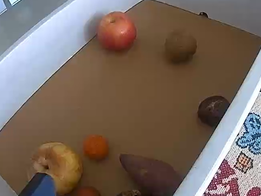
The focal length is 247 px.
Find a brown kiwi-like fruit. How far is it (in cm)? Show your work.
Location: (180, 45)
Edge pixels: (164, 47), (197, 47)
Apparent size = 197 - 164 = 33 px
Real size ≈ 5.0 cm
Depth = focal length · real size / apparent size = 247 · 5.0 / 33 = 37.4 cm
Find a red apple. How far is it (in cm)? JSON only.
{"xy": [116, 30], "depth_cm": 37.5}
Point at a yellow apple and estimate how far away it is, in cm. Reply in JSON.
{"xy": [56, 166], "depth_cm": 24.8}
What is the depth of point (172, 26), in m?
0.438
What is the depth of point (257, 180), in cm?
27.5
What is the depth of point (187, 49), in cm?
36.2
